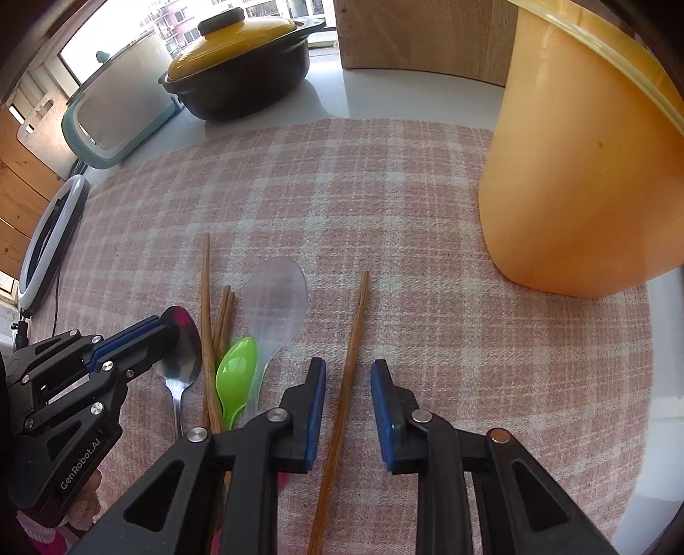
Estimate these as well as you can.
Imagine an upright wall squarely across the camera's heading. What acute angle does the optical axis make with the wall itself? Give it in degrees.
22°

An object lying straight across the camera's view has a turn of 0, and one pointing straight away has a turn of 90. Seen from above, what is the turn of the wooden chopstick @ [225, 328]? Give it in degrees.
85°

